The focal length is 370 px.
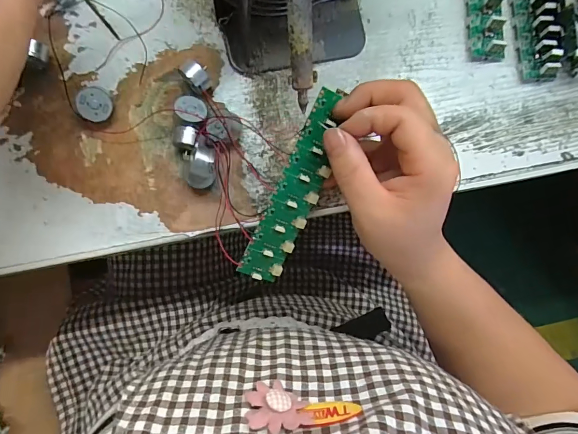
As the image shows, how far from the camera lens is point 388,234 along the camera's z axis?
227 mm

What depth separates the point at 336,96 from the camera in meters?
0.239

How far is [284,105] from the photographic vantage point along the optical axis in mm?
294

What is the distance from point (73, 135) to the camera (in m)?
0.274

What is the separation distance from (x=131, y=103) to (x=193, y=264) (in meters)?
0.191

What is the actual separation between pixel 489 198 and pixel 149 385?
1304 millimetres

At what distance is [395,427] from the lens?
193 millimetres

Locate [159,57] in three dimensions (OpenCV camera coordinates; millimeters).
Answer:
(-100, -123, 286)

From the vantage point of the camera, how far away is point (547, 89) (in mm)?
320

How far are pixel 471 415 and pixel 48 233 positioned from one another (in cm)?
30.1

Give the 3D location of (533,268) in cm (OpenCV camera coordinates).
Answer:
(75.1, 15.9, 117.6)

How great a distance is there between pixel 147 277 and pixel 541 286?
1.201 m

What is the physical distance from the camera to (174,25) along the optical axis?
0.950 feet

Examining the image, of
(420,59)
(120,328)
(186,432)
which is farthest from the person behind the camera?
(120,328)

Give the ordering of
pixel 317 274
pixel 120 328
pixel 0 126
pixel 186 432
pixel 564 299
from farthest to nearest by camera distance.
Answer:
pixel 564 299 → pixel 317 274 → pixel 120 328 → pixel 0 126 → pixel 186 432

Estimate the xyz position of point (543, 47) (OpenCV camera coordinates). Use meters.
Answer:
(0.202, -0.135, 0.304)

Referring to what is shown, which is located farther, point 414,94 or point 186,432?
point 414,94

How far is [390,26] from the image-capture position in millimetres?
309

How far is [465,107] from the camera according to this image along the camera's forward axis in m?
0.310

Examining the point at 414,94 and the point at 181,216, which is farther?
the point at 181,216

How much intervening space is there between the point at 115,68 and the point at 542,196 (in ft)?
3.971

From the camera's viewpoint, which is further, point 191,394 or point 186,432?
point 191,394

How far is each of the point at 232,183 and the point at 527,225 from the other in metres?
1.180
